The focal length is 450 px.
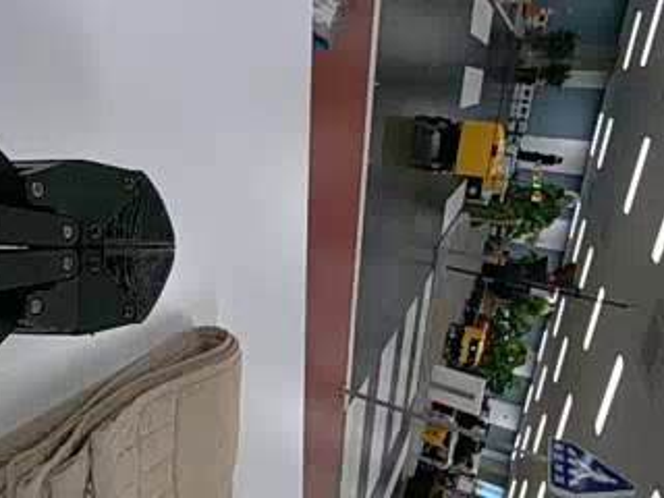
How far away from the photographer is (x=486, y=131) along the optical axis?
4407mm

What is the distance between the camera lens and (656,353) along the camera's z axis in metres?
4.891

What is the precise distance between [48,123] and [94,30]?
0.061 m

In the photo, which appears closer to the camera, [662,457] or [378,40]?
[378,40]

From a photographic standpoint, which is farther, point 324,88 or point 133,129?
point 324,88

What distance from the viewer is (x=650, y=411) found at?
4697mm

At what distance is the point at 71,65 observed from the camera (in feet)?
0.796

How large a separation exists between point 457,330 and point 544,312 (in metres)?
3.736

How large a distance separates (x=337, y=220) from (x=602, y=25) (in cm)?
1255.0

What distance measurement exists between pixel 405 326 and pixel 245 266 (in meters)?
5.179

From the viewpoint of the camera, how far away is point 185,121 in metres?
0.331

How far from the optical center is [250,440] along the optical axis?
0.521 meters

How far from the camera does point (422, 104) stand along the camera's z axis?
14.230ft

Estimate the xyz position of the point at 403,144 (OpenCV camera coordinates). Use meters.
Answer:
(0.633, -0.930, 3.995)

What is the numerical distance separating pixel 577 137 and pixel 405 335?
1037.6 centimetres

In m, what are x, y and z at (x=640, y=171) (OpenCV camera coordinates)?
(4.842, -1.224, 7.081)

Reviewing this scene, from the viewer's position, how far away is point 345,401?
3817mm

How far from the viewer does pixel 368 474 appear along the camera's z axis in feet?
16.686

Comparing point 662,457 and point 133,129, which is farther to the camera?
point 662,457

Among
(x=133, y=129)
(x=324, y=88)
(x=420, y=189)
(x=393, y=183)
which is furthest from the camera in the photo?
(x=420, y=189)

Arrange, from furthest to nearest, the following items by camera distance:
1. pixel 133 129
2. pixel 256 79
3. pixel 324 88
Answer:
1. pixel 324 88
2. pixel 256 79
3. pixel 133 129

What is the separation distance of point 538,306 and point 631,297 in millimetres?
5484

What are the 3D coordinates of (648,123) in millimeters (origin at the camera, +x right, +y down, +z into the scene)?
(5101, -2026, 7258)
